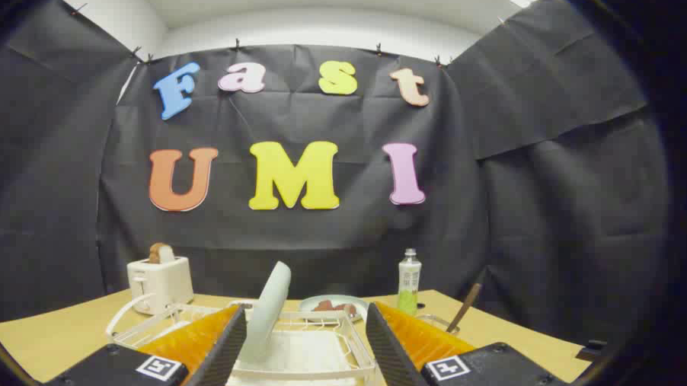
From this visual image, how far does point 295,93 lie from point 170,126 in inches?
23.48

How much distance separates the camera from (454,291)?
0.965 meters

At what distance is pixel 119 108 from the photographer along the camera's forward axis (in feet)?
2.332

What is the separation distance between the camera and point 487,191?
1.062 metres

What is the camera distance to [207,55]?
93.8 centimetres

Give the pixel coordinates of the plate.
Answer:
(270, 311)

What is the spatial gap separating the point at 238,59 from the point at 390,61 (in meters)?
0.841

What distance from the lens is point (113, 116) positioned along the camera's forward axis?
2.280 feet

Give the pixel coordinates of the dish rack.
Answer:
(302, 371)

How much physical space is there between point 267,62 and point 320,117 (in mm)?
463

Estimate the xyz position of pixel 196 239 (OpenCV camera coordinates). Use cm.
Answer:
(-55.6, 19.8, 79.7)

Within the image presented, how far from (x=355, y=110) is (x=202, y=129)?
2.291 feet

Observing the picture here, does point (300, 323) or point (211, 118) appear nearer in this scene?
point (300, 323)

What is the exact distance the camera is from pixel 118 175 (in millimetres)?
695

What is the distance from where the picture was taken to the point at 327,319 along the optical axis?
51.3cm

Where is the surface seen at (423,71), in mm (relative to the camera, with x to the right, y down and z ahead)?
(503, -825, 1231)

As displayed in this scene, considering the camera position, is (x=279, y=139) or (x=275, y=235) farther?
(x=279, y=139)

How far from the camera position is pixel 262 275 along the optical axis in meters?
0.832
